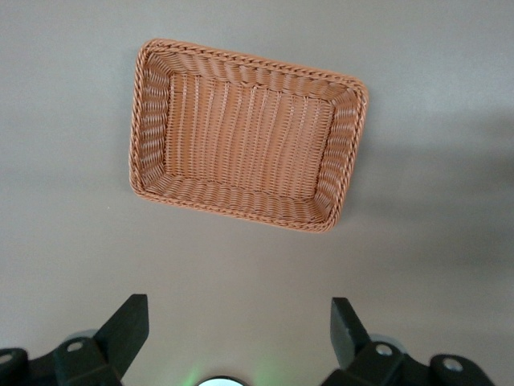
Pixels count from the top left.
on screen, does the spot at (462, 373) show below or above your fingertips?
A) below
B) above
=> A) below
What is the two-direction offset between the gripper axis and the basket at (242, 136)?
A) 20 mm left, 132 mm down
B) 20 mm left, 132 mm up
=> B) 20 mm left, 132 mm up
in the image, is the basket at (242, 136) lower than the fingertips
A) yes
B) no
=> B) no
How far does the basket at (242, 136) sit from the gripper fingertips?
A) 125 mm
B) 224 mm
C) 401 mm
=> C) 401 mm
